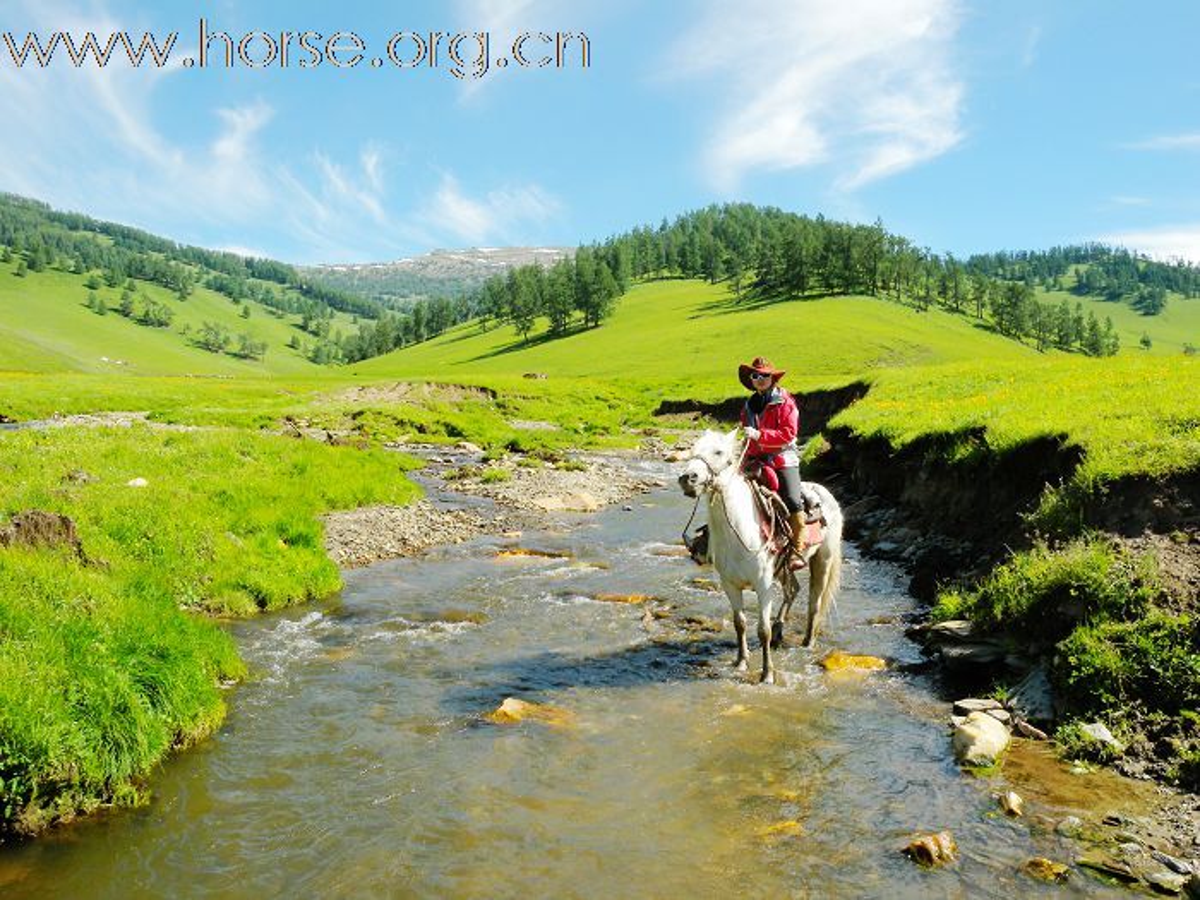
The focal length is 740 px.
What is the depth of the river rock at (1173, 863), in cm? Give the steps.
Edge pixels: (1151, 856), (1195, 868)
True size ≈ 42.2 cm
Apparent size = √((1195 − 1151)² + (868 − 856)²) = 46 px
Distance from the camera = focal length × true size / apparent size = 740 × 42.2 / 46 = 678.9 cm
